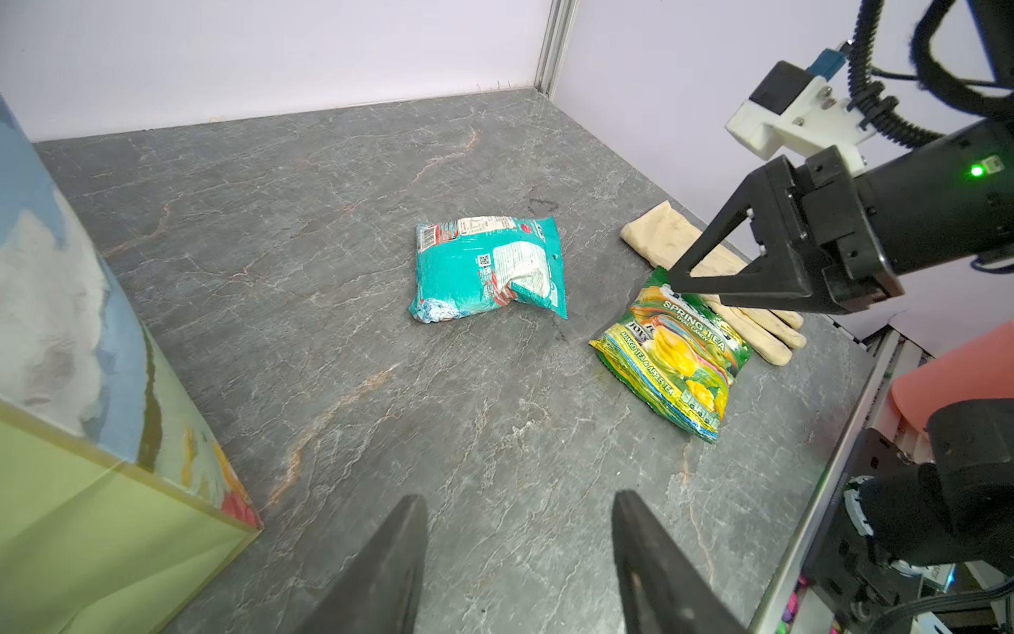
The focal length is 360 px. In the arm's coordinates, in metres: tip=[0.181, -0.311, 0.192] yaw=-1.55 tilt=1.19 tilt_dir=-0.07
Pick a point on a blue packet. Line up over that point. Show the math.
Blue packet: at (487, 260)
Spot straight below the gripper: (448, 594)
Error right in the image ≈ 0.008 m
Error up in the image ≈ 0.241 m
Image right, in the arm's axes = (cos(yaw), sin(yaw)) = (cos(-1.55), sin(-1.55)) = (0.021, -1.000)
Image up, in the arm's axes = (-sin(yaw), cos(yaw)) = (1.000, 0.021)
Move = error right · image right + error up · image up = 0.008 · (0.021, -1.000) + 0.241 · (1.000, 0.021) = (0.241, -0.003) m
New position = tip + move = (0.181, -0.311) + (0.241, -0.003) = (0.422, -0.314) m
Length of the move = √(0.241² + (-0.003)²) = 0.241 m
Lined up already (within 0.02 m)? 0.241 ≥ 0.02, so no
